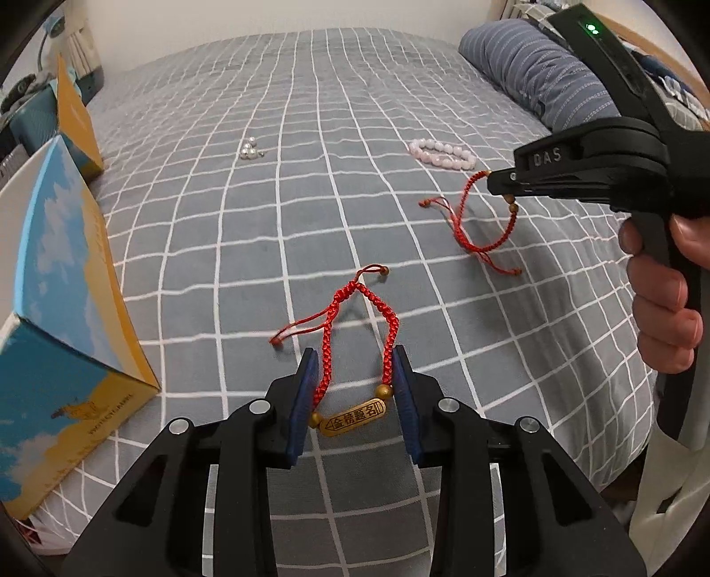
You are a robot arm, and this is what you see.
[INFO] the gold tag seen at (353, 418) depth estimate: 0.109 m
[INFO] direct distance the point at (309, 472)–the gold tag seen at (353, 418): 0.048 m
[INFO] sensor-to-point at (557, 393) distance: 0.147 m
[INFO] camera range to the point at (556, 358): 0.163 m
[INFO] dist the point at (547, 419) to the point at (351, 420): 0.140 m
